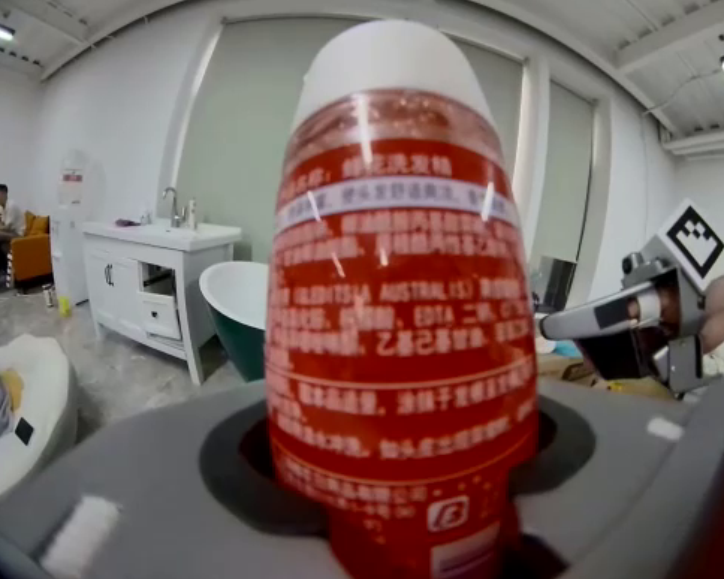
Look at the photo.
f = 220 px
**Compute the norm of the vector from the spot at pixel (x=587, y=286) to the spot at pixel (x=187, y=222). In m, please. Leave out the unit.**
3.06

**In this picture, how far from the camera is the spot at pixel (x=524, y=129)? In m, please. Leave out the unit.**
1.13

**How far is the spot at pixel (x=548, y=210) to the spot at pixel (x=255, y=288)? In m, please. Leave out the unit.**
2.14

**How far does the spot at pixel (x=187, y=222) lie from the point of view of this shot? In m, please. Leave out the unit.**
1.28

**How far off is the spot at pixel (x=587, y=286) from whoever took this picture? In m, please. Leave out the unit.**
1.35

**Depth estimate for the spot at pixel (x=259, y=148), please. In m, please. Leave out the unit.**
1.32

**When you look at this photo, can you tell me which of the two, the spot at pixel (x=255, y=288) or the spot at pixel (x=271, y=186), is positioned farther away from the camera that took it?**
spot at pixel (x=271, y=186)

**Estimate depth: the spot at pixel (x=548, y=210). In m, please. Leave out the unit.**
1.35

